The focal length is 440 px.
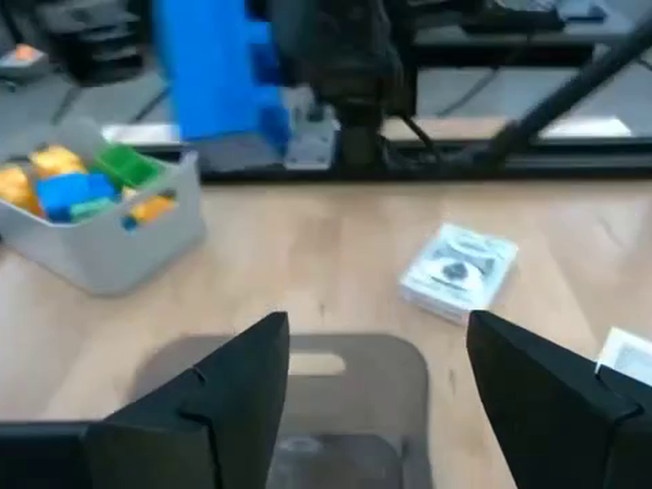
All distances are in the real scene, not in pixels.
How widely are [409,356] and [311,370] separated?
2.15 inches

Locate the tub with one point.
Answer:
[83,216]

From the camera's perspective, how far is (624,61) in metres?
0.397

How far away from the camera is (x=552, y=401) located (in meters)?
0.070

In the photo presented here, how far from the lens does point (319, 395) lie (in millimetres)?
244

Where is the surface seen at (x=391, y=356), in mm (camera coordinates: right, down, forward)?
(33, 56, 220)

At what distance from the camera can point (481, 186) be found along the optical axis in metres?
0.474

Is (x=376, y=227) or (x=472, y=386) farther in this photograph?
(x=376, y=227)

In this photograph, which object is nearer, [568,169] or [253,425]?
[253,425]

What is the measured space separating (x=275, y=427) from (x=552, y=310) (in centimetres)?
30.3

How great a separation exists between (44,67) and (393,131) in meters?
4.079

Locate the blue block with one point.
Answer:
(212, 71)

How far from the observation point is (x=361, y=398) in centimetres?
24.2

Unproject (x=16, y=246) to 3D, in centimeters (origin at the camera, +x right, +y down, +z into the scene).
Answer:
(-29.2, 0.2, 41.8)

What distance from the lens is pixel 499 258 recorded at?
0.353 meters

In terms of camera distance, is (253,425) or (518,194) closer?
(253,425)

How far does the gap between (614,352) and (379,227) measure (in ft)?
0.719

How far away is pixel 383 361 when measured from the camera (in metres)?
0.223

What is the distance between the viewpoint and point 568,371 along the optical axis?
7.1cm
